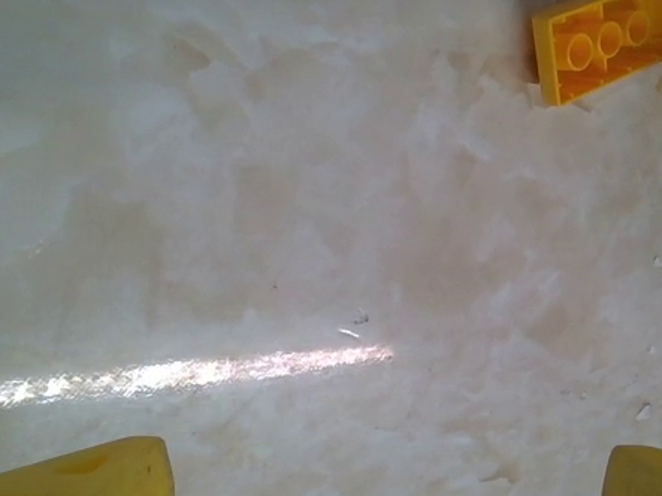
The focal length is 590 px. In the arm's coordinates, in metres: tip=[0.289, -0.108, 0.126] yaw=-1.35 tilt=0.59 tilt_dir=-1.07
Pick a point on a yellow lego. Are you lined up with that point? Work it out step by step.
Yellow lego: at (595, 41)
Spot straight below the gripper: (195, 273)
Error right in the picture ≈ 0.146 m
Error up in the picture ≈ 0.073 m
Picture right, in the arm's axes = (cos(yaw), sin(yaw)) = (cos(-1.35), sin(-1.35)) = (0.219, -0.976)
Picture up, in the arm's axes = (-sin(yaw), cos(yaw)) = (0.976, 0.219)
Move = error right × picture right + error up × picture up = 0.146 × (0.219, -0.976) + 0.073 × (0.976, 0.219) = (0.103, -0.127) m
Target = tip + move = (0.289, -0.108) + (0.103, -0.127) = (0.392, -0.235) m
Length of the move = √(0.103² + (-0.127)²) = 0.164 m
Lined up (within 0.02 m)? 0.164 ≥ 0.02, so no
